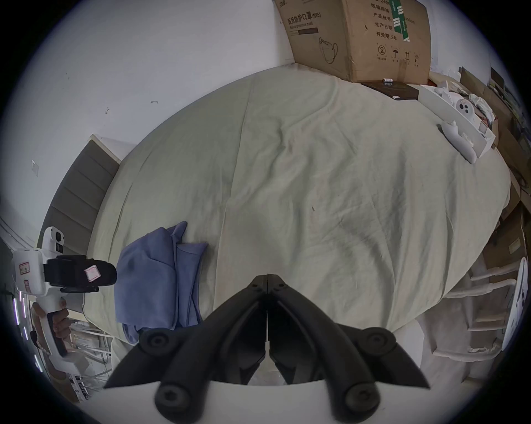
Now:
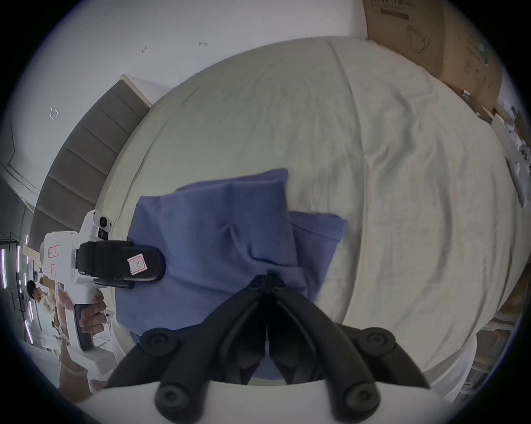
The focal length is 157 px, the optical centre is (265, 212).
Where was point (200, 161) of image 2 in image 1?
[151, 220]
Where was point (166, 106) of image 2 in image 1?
[131, 167]
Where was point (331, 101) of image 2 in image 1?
[223, 158]
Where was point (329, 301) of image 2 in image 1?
[208, 293]
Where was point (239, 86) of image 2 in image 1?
[175, 152]
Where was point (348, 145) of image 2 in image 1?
[223, 194]
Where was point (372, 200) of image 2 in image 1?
[230, 229]
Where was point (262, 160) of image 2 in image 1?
[179, 216]
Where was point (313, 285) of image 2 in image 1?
[199, 284]
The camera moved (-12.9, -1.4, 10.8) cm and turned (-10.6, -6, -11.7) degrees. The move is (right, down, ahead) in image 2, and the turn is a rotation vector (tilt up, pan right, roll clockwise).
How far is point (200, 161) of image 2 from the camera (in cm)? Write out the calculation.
Same point in image 1: (151, 220)
Lens distortion: too large to triangulate
Depth ≈ 22.3 cm
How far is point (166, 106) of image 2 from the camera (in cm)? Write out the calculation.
Same point in image 1: (131, 167)
Lens distortion: too large to triangulate
Depth ≈ 49.9 cm
